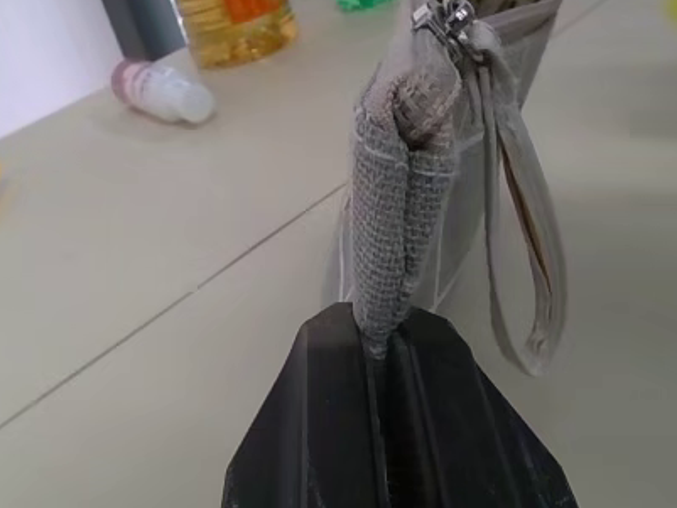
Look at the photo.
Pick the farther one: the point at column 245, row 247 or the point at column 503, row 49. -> the point at column 245, row 247
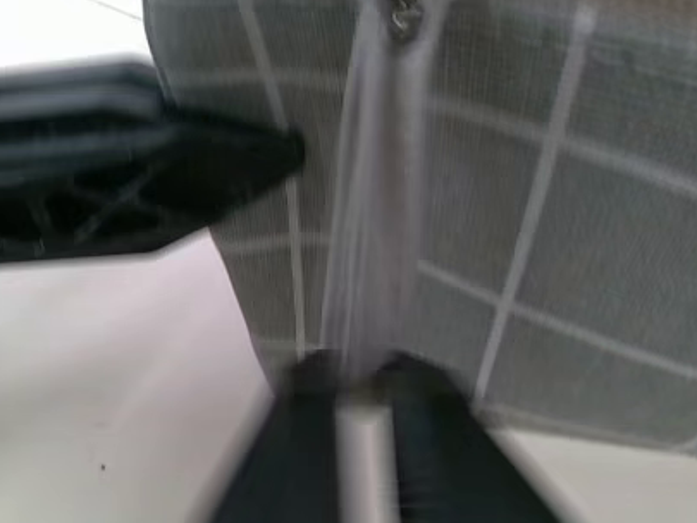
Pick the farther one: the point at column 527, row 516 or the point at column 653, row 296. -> the point at column 653, row 296
